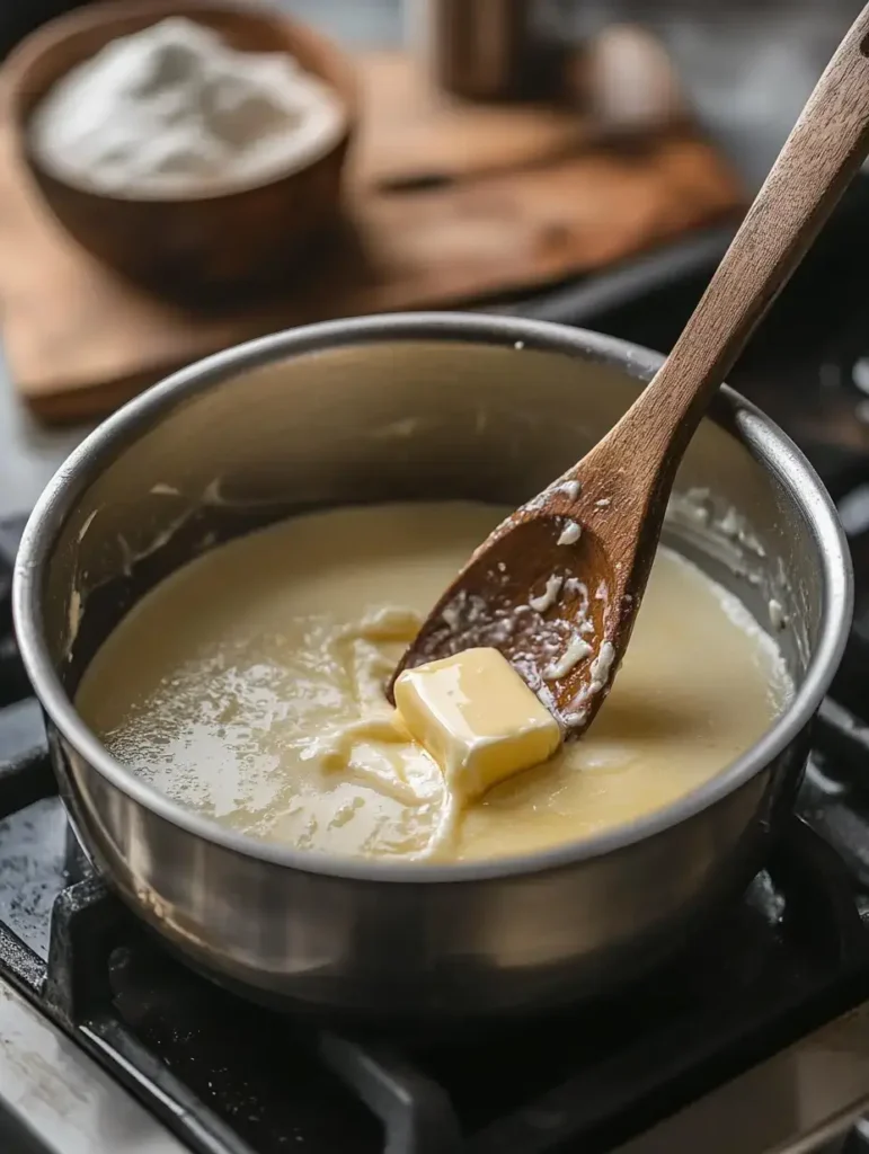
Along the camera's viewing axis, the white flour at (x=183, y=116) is 0.76 meters out.
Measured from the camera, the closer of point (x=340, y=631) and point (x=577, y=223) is point (x=340, y=631).
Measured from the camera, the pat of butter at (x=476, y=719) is 0.54 meters away.
